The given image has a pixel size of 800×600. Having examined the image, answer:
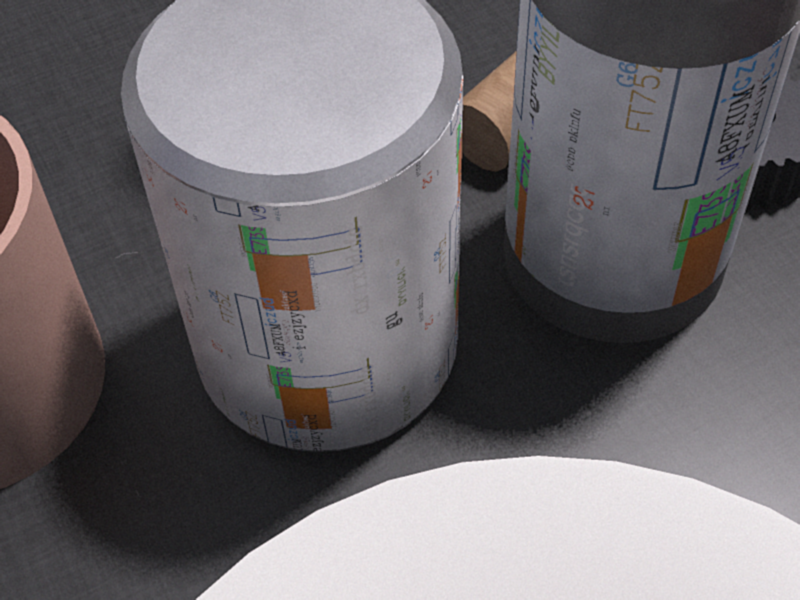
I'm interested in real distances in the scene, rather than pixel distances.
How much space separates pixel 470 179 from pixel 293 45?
13.1 centimetres

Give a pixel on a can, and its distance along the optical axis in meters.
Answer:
(306, 206), 0.250 meters

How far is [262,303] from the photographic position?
0.278m

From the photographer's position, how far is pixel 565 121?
0.295m

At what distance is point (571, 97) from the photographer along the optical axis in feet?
0.942

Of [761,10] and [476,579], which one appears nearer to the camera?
[761,10]

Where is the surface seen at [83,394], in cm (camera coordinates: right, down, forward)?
(-8.6, 2.6, 33.7)

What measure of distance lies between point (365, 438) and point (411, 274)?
0.063m

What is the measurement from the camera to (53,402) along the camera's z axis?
32.3 centimetres

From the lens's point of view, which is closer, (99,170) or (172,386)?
(172,386)

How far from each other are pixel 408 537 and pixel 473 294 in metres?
0.088

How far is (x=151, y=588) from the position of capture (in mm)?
314

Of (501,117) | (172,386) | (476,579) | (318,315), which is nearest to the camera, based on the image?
(318,315)

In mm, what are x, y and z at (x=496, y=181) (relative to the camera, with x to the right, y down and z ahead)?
(30, -37, 391)

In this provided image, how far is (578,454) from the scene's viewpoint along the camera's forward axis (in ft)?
1.094

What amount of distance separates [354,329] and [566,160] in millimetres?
67

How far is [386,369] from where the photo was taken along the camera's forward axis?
0.307 m

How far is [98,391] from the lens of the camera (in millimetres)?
347
